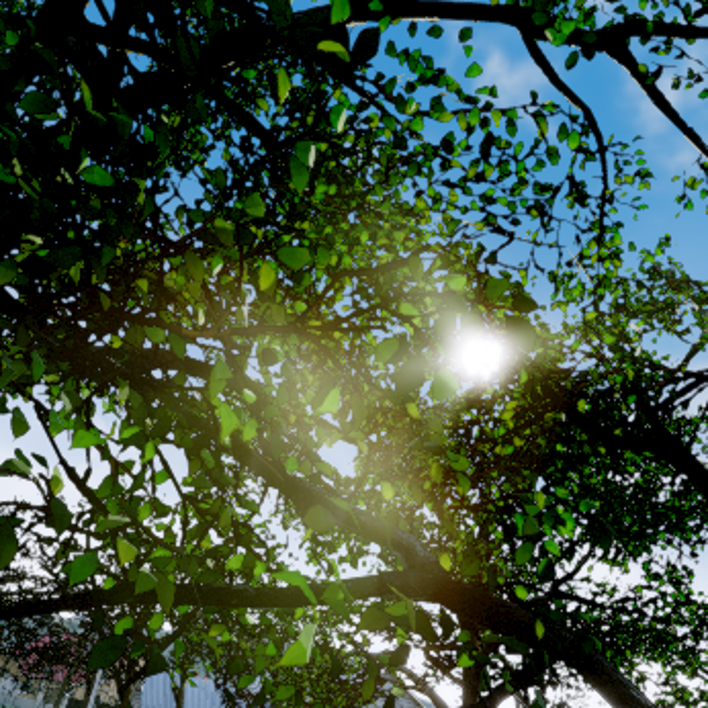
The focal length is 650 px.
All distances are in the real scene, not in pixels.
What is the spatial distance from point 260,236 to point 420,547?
9.28 feet

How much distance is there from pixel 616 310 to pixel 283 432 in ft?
30.4

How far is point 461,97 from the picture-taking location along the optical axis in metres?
9.22

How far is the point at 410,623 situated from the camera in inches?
74.7

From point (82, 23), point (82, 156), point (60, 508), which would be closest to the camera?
point (60, 508)

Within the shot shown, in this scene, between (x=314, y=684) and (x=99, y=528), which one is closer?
(x=99, y=528)

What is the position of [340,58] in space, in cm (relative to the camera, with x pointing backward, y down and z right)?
(-266, -108, -5)

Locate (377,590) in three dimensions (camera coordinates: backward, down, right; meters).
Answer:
(-3.83, 1.46, 0.14)

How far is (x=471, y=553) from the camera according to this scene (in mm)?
4382

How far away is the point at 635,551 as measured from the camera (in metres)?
10.3

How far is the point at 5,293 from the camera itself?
200 inches

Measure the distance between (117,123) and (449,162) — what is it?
7057mm

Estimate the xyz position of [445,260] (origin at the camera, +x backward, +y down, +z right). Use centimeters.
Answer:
(-668, -86, 89)

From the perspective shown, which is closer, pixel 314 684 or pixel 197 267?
pixel 197 267

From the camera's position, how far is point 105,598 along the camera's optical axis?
2.78 m

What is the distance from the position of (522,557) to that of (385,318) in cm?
644

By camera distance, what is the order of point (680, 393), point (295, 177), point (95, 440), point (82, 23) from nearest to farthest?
point (95, 440), point (295, 177), point (82, 23), point (680, 393)

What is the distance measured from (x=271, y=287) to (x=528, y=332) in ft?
3.89

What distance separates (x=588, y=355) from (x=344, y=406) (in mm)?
3826

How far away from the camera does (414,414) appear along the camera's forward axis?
4084mm

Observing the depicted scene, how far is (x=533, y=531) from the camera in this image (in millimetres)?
3925

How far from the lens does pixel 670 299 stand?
9905 millimetres

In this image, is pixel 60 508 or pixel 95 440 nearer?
pixel 60 508
